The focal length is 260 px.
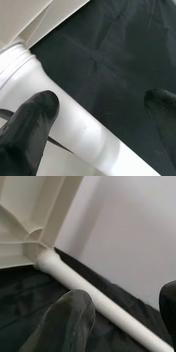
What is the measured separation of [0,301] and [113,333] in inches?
7.67

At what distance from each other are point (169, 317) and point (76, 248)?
53.2 cm

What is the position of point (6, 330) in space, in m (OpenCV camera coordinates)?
(-0.104, 0.085, 0.336)

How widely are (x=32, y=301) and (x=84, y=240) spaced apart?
0.737 feet

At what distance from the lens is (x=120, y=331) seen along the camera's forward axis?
46.4cm

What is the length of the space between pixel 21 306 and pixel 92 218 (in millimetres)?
271

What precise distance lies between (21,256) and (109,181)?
24.2cm

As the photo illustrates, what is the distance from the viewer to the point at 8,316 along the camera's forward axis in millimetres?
366

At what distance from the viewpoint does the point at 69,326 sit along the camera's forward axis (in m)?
0.070

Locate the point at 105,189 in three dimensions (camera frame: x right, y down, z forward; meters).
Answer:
(0.038, -0.161, 0.560)

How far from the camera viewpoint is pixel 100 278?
0.590m

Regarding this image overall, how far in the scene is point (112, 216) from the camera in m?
0.564

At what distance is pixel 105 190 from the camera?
22.10 inches

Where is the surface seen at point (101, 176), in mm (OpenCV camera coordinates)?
(30, -188, 558)

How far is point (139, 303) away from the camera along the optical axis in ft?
1.771

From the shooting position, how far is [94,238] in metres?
0.590

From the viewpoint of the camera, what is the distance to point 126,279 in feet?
1.866
